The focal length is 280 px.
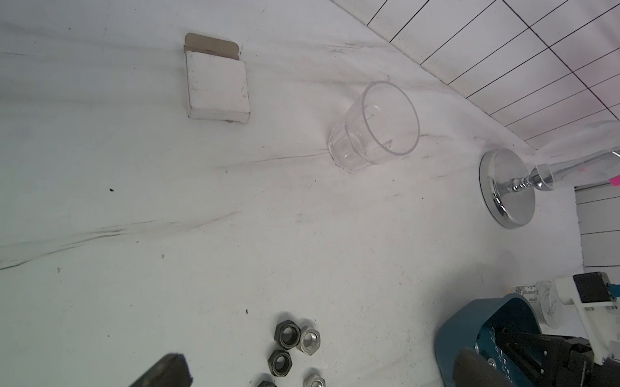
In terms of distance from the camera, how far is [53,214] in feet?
0.741

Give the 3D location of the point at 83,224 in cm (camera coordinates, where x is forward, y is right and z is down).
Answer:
(23.4, -18.9, 2.5)

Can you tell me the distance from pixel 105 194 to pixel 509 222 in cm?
61.4

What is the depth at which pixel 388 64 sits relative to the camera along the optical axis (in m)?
0.470

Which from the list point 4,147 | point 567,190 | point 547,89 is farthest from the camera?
point 567,190

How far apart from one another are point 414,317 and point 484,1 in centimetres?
44.2

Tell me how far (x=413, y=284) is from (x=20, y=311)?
1.337ft

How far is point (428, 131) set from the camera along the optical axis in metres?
0.484

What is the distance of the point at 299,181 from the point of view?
0.342 metres

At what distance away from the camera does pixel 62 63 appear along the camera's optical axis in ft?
0.831

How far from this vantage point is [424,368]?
36.9cm

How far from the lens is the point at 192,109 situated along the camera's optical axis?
11.14 inches

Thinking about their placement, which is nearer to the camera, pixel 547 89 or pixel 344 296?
pixel 344 296

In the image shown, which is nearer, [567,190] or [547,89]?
[547,89]

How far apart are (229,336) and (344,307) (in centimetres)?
13.6

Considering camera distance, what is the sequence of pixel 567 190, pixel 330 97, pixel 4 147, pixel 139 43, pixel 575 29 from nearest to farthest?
pixel 4 147 < pixel 139 43 < pixel 330 97 < pixel 575 29 < pixel 567 190

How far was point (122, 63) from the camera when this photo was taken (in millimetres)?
277

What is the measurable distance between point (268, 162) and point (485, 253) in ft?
1.337

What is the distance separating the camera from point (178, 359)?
9.1 cm

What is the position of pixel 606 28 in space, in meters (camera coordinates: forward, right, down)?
(0.427, 0.441, -0.230)

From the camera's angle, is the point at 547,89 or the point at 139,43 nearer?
the point at 139,43

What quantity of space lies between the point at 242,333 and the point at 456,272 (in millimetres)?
341

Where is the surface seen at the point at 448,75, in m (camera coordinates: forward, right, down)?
(0.540, 0.262, -0.208)
